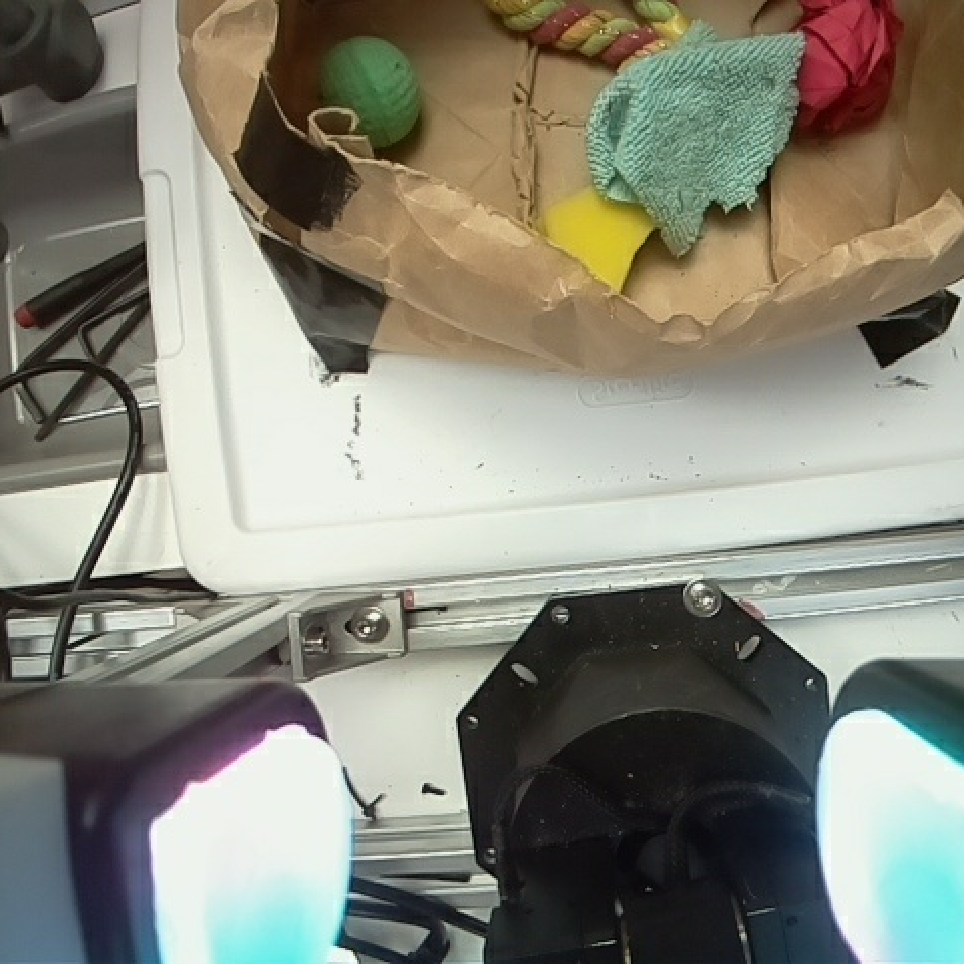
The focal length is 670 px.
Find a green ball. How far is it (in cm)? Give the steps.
Position in the image: (370, 79)
Edges: (332, 51), (414, 122)
Apparent span = √((414 - 332)² + (122 - 51)²) = 108 px
Actual span ≈ 4.1 cm
Distance = focal length × actual span / apparent span = 670 × 4.1 / 108 = 25.4 cm
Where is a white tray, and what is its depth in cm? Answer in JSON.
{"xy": [410, 470], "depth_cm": 27.6}
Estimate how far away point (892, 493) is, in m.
0.266
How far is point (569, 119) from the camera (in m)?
0.271
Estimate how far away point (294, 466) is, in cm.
27.8
